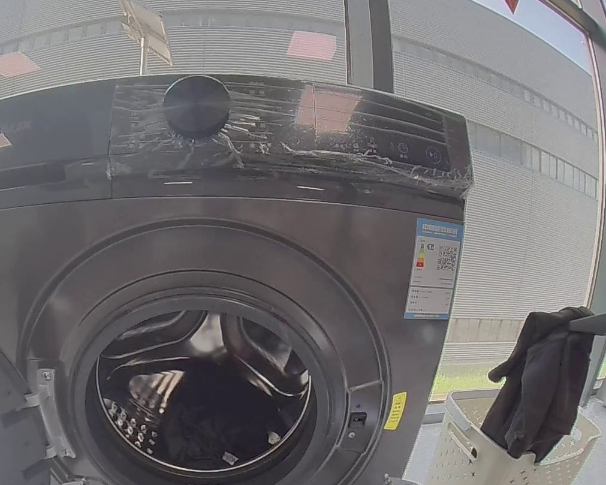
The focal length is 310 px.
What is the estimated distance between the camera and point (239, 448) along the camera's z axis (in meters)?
0.479

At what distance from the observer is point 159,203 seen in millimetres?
275

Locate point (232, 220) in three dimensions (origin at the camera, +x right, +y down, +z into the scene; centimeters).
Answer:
(-6.5, -2.2, 29.5)

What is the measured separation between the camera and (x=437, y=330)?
364 millimetres

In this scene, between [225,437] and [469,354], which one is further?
[469,354]

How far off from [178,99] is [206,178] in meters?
0.079

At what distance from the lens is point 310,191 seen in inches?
12.19

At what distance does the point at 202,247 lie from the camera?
0.961 ft

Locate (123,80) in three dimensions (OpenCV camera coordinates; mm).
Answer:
(-162, -170, 268)

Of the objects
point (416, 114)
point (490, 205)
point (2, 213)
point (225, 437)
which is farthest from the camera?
point (490, 205)

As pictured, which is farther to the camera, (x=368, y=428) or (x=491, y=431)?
(x=491, y=431)

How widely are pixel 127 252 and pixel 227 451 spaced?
0.425 m

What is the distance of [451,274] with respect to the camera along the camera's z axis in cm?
36.3

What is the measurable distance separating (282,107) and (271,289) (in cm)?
18.0

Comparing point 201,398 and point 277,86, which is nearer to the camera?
point 277,86

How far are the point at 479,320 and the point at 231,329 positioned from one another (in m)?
1.063

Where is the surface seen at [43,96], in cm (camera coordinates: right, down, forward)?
(-24.5, -16.8, 24.4)

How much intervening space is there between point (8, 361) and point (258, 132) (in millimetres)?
344

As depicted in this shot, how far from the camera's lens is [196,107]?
0.893 feet

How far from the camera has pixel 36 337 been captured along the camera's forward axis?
249 millimetres

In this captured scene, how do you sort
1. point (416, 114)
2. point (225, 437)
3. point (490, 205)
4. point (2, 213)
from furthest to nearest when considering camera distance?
point (490, 205) > point (225, 437) > point (416, 114) > point (2, 213)

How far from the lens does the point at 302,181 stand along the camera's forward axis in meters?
0.306

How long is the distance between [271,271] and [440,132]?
24.2cm
